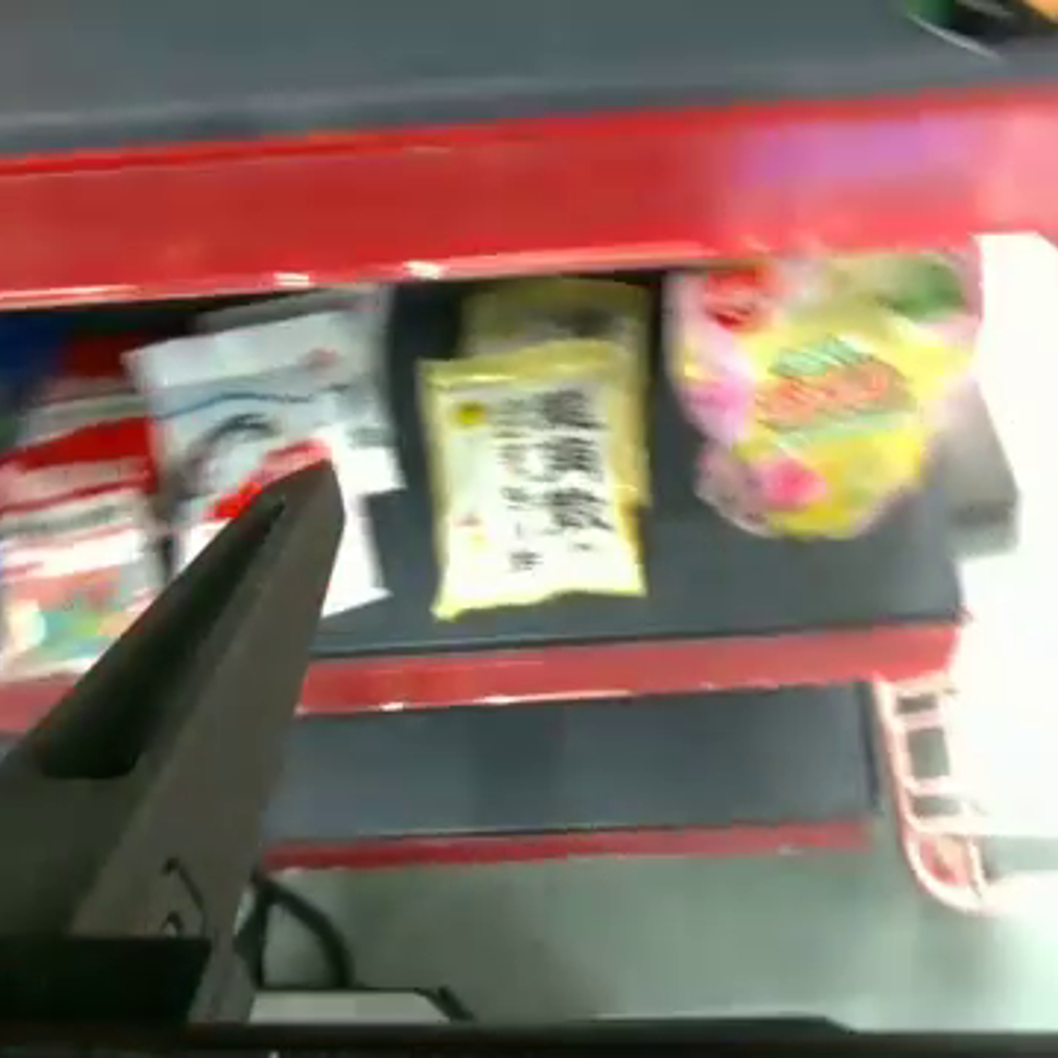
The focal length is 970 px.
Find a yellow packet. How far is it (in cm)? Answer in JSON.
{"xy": [530, 407], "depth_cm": 66.3}
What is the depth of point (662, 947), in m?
1.011
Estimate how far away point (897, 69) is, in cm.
23.5
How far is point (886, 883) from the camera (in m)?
1.021
